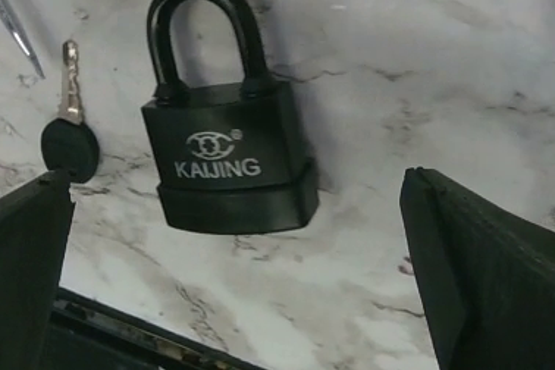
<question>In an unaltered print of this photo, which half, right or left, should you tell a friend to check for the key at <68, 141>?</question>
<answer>Left</answer>
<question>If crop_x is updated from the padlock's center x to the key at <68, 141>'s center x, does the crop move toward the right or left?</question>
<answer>Left</answer>
